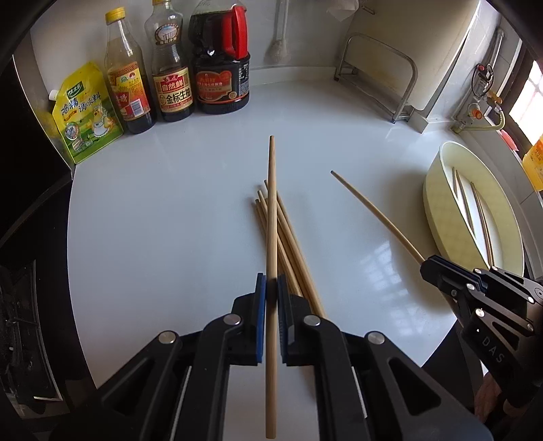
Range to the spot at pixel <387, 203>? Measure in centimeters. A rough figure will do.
Estimated at 26 centimeters.
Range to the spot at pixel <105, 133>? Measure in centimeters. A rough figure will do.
Estimated at 27 centimeters.
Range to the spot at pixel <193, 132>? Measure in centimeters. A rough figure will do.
Estimated at 30 centimeters.
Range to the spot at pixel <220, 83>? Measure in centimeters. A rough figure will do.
Estimated at 27 centimeters.
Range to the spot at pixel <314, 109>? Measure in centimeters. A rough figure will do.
Estimated at 36 centimeters.
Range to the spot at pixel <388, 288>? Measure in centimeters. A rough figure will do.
Estimated at 21 centimeters.
